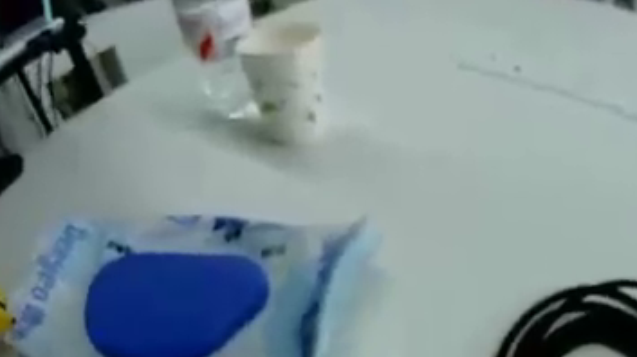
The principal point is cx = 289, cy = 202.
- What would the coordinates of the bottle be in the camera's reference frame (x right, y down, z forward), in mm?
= [-78, -165, 284]
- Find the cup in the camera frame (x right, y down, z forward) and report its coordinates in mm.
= [-16, -102, 248]
